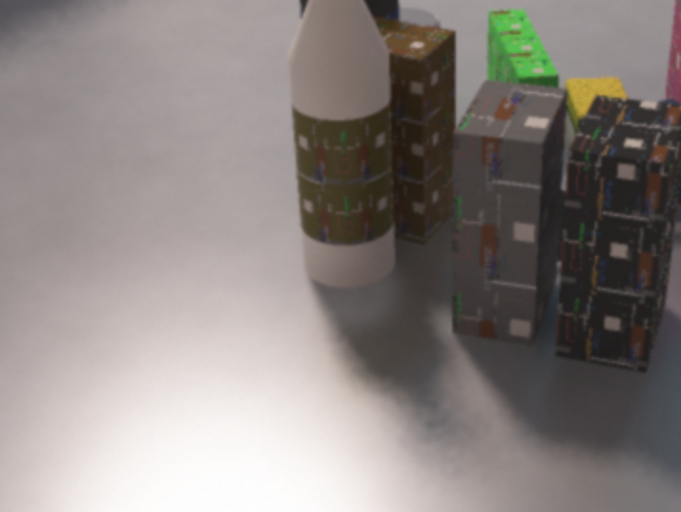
- proximity winner the surface at [315, 186] vs the box seen at [619, 230]: The box seen at [619, 230].
- distance camera to the surface at [632, 222]: 81.6 cm.
- farther target (the surface at [338, 258], the surface at [651, 77]): The surface at [651, 77].
